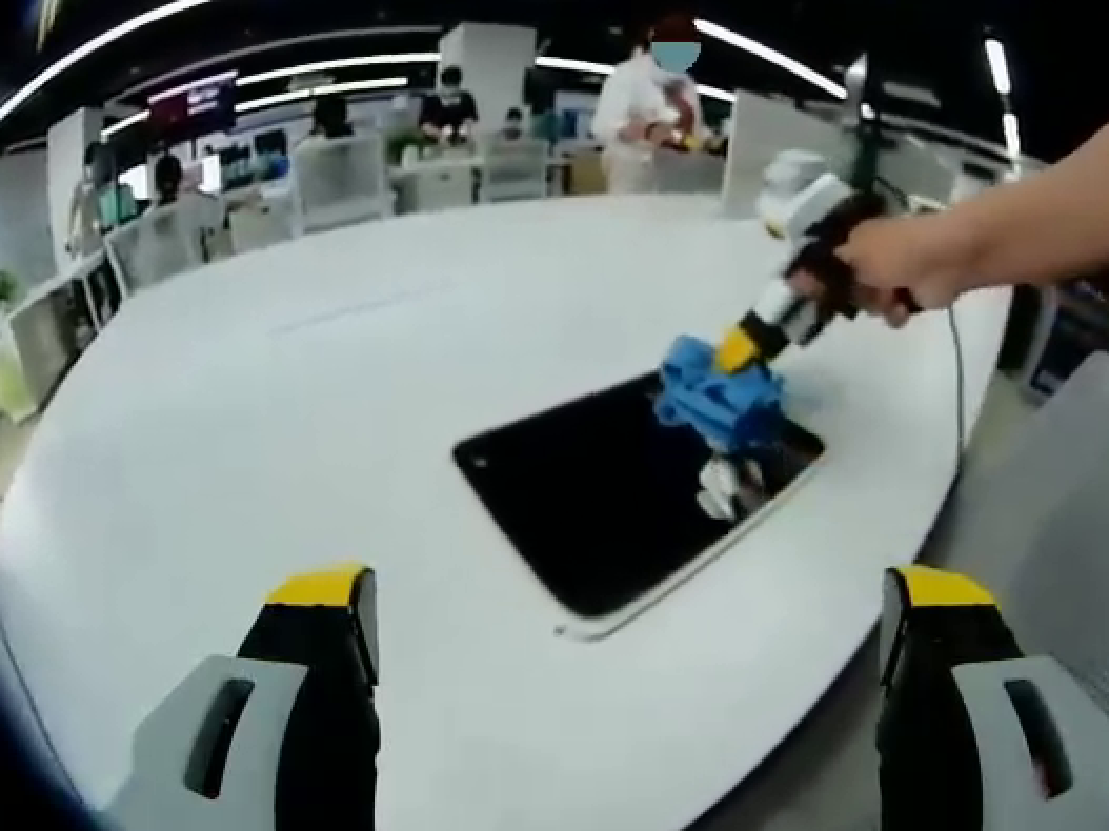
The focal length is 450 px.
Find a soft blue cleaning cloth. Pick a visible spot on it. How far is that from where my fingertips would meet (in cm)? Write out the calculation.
Where the fingertips would meet: at (611, 547), depth ~ 12.4 cm
Soft blue cleaning cloth: at (731, 409), depth ~ 31.7 cm
Forward = object depth - fingertip depth = 31.7 - 12.4 = 19.3 cm
Right of the fingertips ~ 8.3 cm
Down from the fingertips ~ -2.6 cm
Distance = sqrt(forward**2 + right**2 + down**2) = sqrt(19.3**2 + 8.3**2 + (-2.6)**2) = 21.2 cm
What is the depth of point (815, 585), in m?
0.210
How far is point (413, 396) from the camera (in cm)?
33.6
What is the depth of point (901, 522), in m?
0.248
